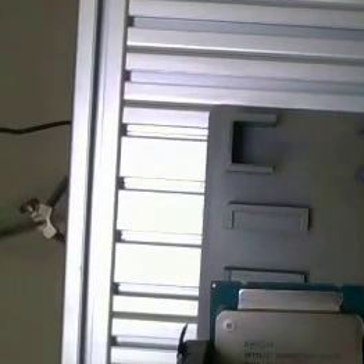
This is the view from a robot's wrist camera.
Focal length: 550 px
**Question:** From where this photo was taken, how far away is the grey tray at (x=354, y=200), in mm?
**Answer:** 387 millimetres.

**Question:** From where this photo was taken, how far away is the spot at (x=278, y=363), in mm?
**Answer:** 153 millimetres.

**Question:** From where this photo was taken, how far away is the spot at (x=317, y=246), in mm?
**Answer:** 391 millimetres.

**Question:** From where this photo was taken, how far away is the spot at (x=58, y=17), in mm?
**Answer:** 1271 millimetres.

**Question:** From where this photo was taken, how far away is the spot at (x=260, y=318), in mm?
**Answer:** 154 millimetres.

